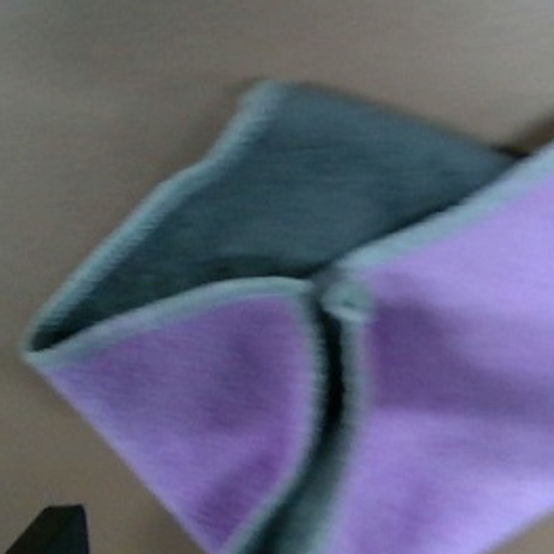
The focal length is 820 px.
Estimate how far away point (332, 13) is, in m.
0.192
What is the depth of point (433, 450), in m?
0.214
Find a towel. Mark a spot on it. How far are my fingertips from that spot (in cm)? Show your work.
Where the fingertips would meet: pixel (331, 513), depth ≈ 16.4 cm
Towel: pixel (372, 338), depth ≈ 20.5 cm
Ahead = object depth - fingertip depth = 20.5 - 16.4 = 4.1 cm
Right of the fingertips ≈ 0.8 cm
Down from the fingertips ≈ -2.9 cm
Straight-line distance = √(ahead² + right² + down²) = √(4.1² + 0.8² + (-2.9)²) = 5.1 cm
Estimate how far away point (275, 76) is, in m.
0.198
